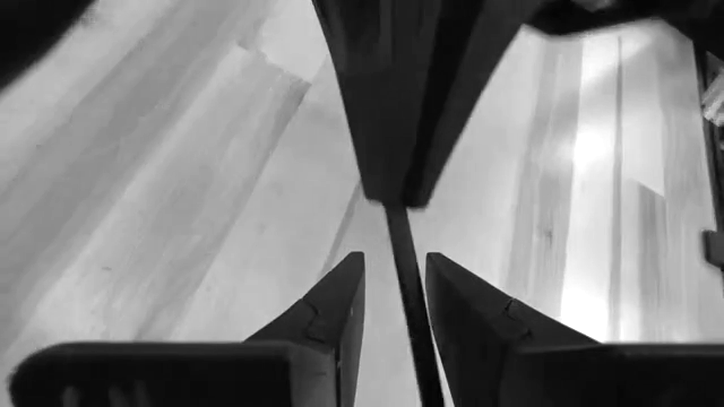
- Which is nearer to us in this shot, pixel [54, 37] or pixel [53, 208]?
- Pixel [53, 208]
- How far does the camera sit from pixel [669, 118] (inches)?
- Around 12.5 inches
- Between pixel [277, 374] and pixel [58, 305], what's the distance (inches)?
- Around 5.6 inches
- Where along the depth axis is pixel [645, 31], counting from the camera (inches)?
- Around 14.1 inches
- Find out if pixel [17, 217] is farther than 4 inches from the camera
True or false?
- True
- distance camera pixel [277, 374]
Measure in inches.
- Around 1.4 inches
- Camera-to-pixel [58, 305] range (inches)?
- Around 5.2 inches
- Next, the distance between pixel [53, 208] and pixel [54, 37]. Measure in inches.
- Around 3.2 inches
